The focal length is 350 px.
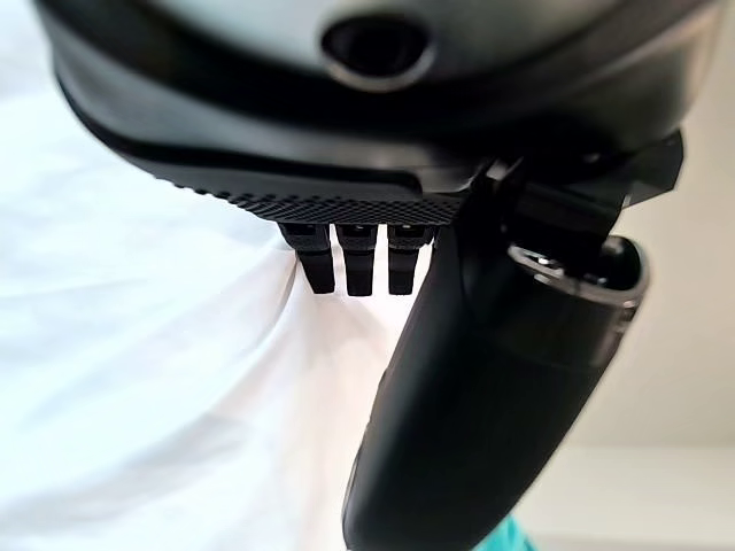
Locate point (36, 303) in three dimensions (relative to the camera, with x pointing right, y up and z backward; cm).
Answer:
(-15.9, -0.7, -15.8)

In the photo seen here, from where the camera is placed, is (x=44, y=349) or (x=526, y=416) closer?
(x=526, y=416)

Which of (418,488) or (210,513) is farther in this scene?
(210,513)

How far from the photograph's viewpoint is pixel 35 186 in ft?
0.484

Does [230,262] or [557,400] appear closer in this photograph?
[557,400]

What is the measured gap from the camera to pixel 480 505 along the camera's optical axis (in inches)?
3.47

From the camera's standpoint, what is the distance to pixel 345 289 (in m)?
0.183

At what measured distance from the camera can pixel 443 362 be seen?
72 millimetres

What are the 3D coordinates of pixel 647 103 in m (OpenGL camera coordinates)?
(0.038, 0.027, -0.050)

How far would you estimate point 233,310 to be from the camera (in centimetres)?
15.6

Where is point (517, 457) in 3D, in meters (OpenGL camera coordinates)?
(0.030, -0.037, -0.077)

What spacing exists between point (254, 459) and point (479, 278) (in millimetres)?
153

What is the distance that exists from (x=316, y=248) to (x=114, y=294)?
0.102 meters

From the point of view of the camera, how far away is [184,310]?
0.154 meters

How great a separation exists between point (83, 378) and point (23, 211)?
7.8cm

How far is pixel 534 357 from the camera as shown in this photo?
0.207 ft

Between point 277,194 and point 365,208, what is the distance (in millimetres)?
18

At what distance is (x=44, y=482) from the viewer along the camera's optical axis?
0.177 meters

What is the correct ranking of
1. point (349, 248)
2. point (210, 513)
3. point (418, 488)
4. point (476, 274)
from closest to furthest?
point (476, 274), point (418, 488), point (349, 248), point (210, 513)

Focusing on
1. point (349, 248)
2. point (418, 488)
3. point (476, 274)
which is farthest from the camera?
point (349, 248)

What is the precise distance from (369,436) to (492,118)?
8.6 centimetres

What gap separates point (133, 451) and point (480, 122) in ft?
0.669

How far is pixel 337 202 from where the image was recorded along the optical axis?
2.80 inches
